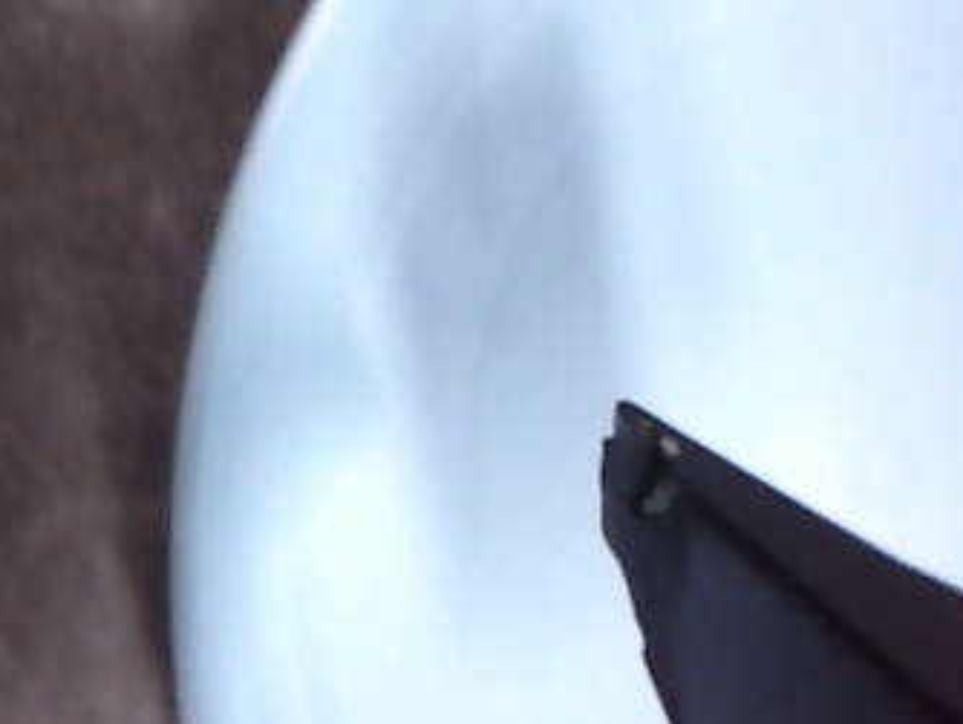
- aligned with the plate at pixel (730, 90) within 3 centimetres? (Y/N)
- N.
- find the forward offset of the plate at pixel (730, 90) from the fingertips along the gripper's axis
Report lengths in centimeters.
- 4.8 centimetres.
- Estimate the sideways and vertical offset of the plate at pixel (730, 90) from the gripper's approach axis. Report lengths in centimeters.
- Right 5.7 centimetres; up 2.4 centimetres.
